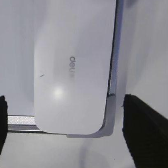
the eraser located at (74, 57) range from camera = 158 mm
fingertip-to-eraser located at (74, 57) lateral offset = Right: 8 mm
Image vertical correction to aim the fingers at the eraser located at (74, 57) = Up
